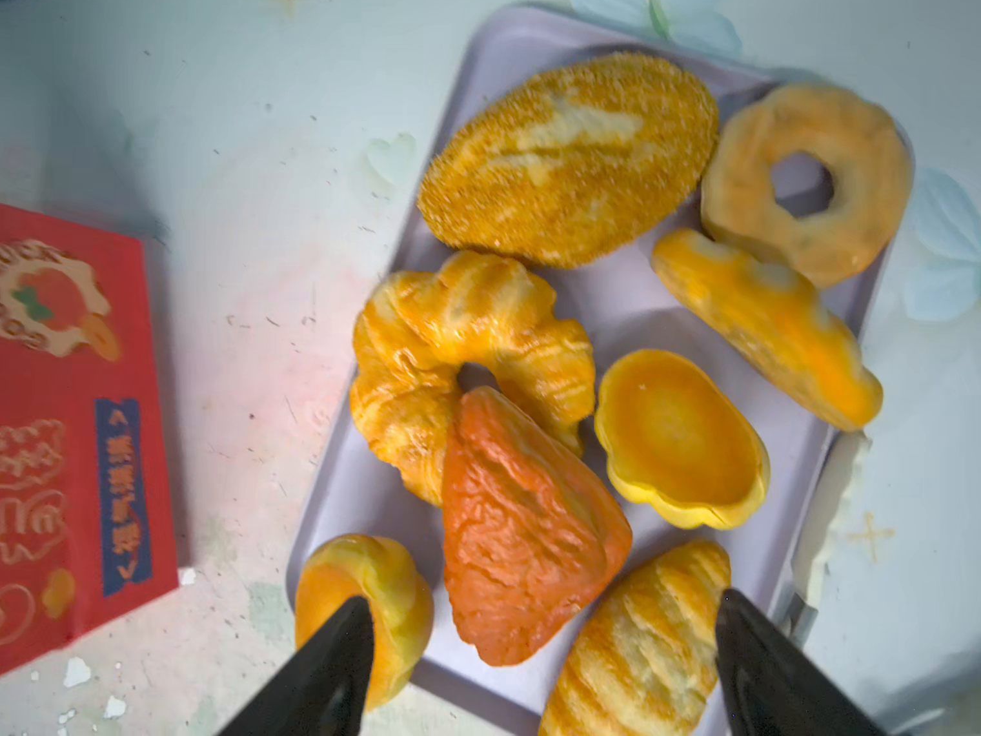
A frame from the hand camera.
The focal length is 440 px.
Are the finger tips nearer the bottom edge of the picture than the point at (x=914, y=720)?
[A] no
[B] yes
[A] no
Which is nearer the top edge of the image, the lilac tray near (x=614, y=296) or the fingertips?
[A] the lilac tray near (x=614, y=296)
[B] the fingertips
[A] the lilac tray near (x=614, y=296)
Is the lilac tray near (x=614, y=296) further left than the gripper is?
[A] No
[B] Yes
[A] No
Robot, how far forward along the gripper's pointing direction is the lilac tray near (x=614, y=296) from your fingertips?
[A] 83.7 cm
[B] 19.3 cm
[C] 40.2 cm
[B] 19.3 cm
